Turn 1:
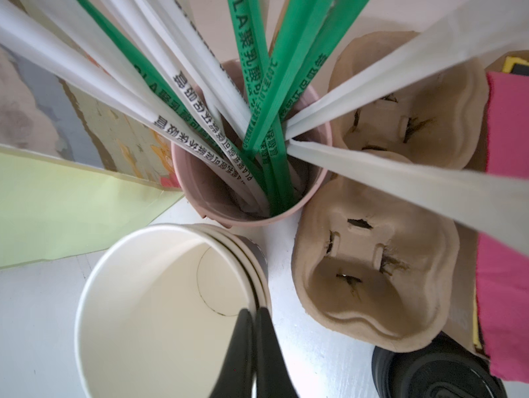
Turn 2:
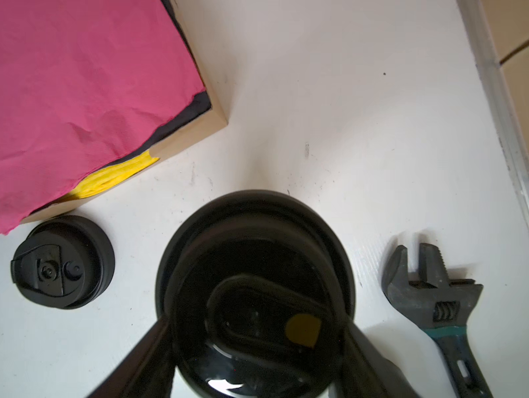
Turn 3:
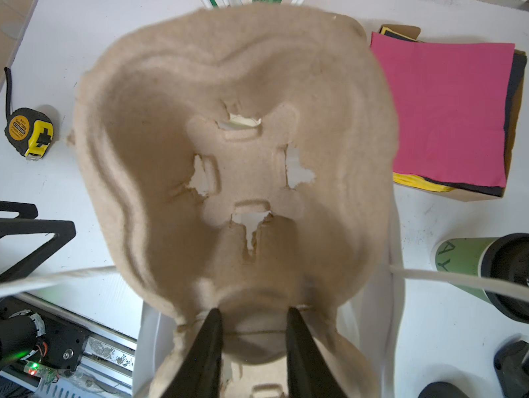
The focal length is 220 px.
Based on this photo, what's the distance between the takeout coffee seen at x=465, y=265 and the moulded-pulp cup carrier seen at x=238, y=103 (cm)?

Around 36.1 cm

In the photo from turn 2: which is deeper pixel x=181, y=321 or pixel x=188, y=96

Pixel x=188, y=96

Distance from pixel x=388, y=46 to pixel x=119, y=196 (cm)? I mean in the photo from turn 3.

Around 41.3 cm

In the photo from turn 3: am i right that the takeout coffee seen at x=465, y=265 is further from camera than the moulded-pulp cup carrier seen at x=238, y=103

Yes

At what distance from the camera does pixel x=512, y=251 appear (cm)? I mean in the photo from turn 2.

Around 22.8 cm

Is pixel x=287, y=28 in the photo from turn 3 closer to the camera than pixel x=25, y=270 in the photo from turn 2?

Yes

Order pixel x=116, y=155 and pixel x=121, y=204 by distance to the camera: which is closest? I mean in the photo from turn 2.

Pixel x=116, y=155

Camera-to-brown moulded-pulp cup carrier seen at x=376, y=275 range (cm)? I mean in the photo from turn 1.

Around 19.8 cm

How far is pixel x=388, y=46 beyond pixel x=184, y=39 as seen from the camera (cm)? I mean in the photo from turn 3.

Around 28.3 cm

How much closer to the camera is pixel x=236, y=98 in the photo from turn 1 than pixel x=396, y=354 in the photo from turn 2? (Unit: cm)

11.6 cm

